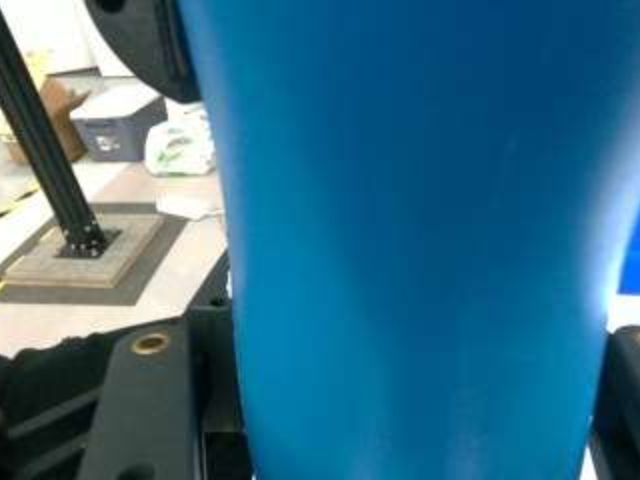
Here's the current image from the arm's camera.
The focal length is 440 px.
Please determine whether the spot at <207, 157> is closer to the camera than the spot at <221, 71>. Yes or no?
no
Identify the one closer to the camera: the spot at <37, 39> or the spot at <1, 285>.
the spot at <1, 285>
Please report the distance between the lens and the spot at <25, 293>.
1.49 m
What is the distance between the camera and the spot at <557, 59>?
0.04 m
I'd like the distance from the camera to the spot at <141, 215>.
1.81 m
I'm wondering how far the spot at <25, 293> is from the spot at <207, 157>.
0.92 m
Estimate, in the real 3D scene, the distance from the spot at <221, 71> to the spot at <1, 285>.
1.85 m
